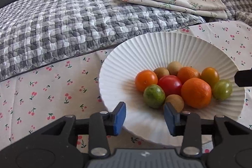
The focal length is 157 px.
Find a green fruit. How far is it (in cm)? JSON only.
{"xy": [153, 96], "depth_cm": 19.2}
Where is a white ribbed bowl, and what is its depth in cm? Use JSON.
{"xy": [168, 51], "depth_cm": 28.3}
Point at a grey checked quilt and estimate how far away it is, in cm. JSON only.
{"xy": [62, 28], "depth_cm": 29.6}
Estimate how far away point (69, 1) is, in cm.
39.5
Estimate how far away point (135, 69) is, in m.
0.252
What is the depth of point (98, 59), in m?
0.292
